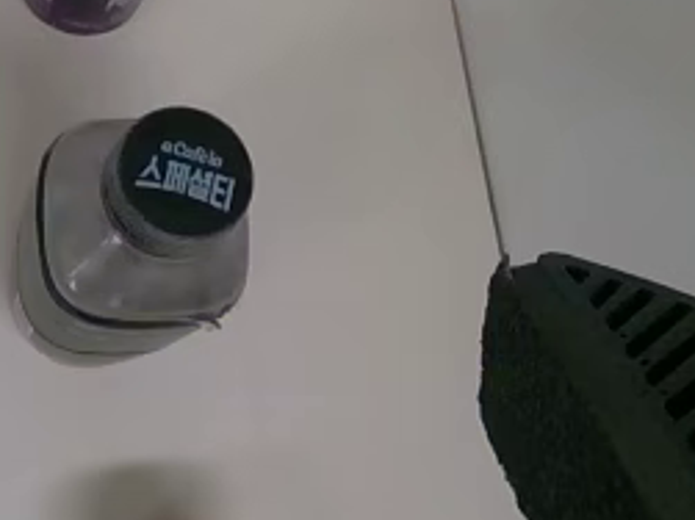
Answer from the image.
- gripper opening for the cap at pixel [184, 178]: 4.0 cm.
- distance from camera to the bottle at pixel [137, 233]: 29.7 cm.
- the cap at pixel [184, 178] depth estimate: 29.7 cm.
